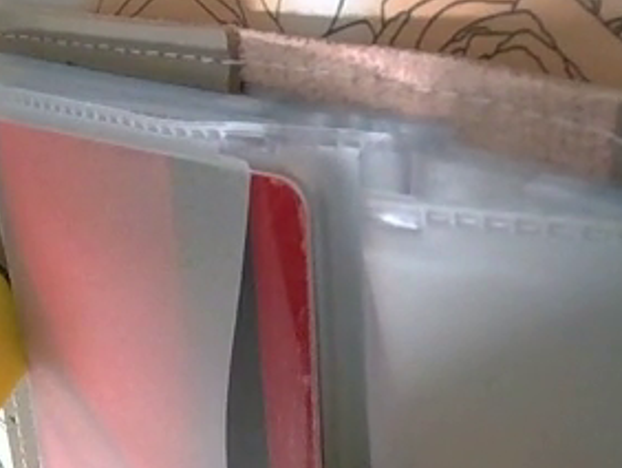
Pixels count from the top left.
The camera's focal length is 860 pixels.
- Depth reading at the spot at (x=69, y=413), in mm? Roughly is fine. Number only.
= 118
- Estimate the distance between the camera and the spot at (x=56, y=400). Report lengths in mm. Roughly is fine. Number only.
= 120
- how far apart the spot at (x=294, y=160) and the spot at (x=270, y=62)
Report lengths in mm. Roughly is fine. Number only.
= 12
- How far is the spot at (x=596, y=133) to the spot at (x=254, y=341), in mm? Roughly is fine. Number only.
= 39
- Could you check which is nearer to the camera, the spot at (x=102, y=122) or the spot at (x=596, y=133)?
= spot at (x=596, y=133)
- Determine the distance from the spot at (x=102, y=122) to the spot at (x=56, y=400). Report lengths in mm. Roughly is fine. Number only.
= 46
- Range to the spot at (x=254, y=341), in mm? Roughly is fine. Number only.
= 84
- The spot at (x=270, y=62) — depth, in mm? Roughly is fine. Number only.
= 83
